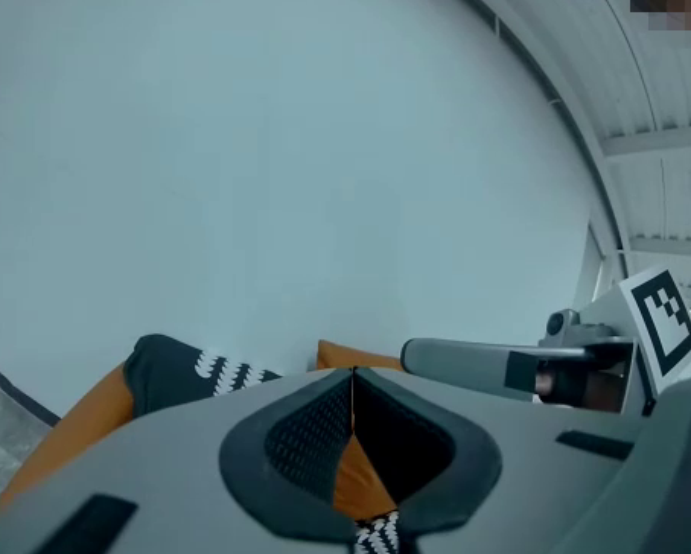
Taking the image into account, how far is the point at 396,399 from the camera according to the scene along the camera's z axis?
8.0 cm

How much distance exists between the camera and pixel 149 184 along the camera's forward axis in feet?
1.59

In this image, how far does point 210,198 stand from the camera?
0.55m

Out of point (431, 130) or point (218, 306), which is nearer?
point (218, 306)

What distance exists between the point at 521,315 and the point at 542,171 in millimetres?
895

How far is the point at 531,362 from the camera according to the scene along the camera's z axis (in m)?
0.09

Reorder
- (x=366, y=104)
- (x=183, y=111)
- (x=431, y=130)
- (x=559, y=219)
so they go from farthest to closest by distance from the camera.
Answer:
(x=559, y=219) → (x=431, y=130) → (x=366, y=104) → (x=183, y=111)

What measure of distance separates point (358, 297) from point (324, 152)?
1.525 ft

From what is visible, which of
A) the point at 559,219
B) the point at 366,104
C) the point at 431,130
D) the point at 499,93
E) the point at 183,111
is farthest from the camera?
the point at 559,219

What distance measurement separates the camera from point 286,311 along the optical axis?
0.66 m

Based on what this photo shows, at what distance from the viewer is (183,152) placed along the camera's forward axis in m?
0.50

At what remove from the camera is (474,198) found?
2.817 feet

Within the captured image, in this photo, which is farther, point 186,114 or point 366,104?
point 366,104

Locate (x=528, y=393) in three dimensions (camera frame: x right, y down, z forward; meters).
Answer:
(0.092, 0.063, 0.093)

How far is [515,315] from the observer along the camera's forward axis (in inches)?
41.79

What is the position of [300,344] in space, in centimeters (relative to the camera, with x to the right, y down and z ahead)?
(-13.5, 20.6, 68.5)

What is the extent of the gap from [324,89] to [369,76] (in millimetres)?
189

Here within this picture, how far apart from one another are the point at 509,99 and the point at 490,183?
2.048 feet

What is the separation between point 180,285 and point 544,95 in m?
2.37

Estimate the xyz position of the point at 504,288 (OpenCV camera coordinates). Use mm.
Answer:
(783, 72, 997)

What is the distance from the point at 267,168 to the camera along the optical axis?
58.7cm

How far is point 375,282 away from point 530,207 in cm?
103.7

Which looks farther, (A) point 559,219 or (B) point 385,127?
(A) point 559,219
